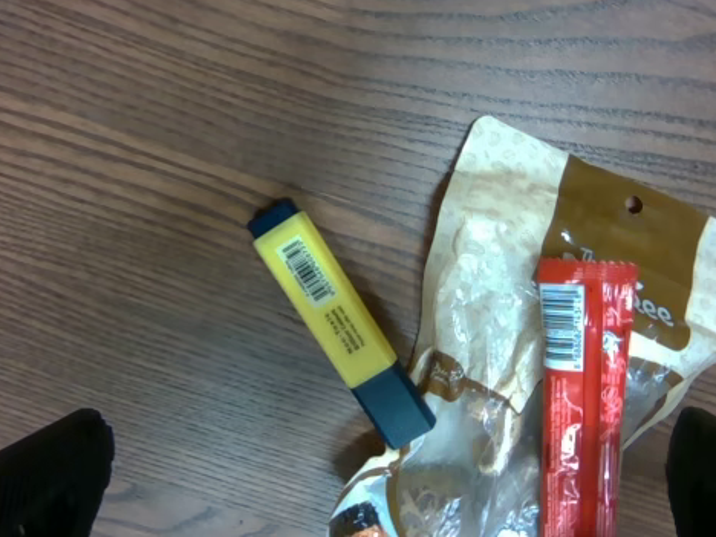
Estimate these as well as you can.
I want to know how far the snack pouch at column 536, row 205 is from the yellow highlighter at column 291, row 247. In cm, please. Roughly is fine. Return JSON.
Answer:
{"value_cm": 10}
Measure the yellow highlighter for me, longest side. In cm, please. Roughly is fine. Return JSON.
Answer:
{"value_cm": 12}
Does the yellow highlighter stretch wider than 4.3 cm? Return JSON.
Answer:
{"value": false}
